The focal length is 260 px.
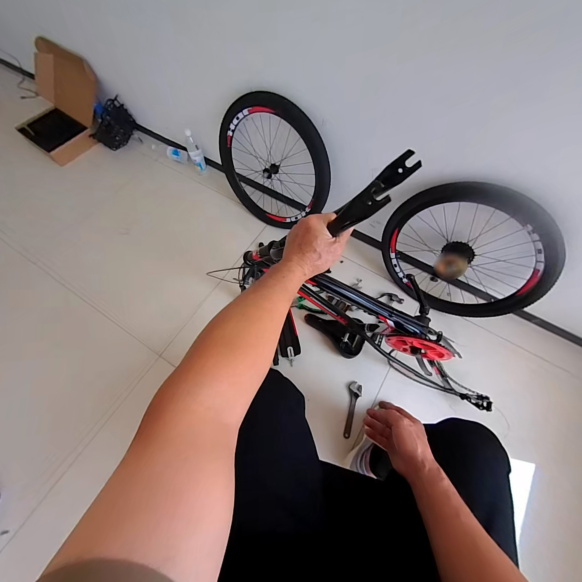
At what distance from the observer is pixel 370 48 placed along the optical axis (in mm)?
784

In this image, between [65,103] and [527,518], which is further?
[65,103]

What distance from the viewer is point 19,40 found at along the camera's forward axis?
5.523 ft

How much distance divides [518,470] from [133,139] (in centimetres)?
278.3

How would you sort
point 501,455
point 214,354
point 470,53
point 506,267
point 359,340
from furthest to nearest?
point 359,340 → point 506,267 → point 470,53 → point 501,455 → point 214,354

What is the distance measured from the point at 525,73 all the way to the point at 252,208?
3.341ft

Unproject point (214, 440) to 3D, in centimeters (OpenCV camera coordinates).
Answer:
(-6.3, 12.3, 21.4)

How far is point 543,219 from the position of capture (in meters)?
0.666

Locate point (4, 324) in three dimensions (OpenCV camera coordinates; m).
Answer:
(-1.570, 0.184, 1.430)

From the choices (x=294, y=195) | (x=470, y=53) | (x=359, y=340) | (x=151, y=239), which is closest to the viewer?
(x=470, y=53)

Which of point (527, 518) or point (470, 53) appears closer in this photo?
point (470, 53)

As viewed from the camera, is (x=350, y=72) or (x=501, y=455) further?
(x=350, y=72)

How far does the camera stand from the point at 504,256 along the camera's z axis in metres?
0.817

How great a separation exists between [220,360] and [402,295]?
3.320ft

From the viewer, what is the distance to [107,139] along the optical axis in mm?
1471

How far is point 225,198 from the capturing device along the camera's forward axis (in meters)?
1.521

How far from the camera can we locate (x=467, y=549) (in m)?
0.329

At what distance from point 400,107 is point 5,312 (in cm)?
211.6

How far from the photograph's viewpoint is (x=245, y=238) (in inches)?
62.26

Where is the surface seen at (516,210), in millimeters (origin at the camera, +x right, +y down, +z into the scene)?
(607, -215, 701)

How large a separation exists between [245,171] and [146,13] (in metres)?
0.743

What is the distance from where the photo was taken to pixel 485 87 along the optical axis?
64.0cm

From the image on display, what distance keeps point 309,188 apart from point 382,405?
84.1cm
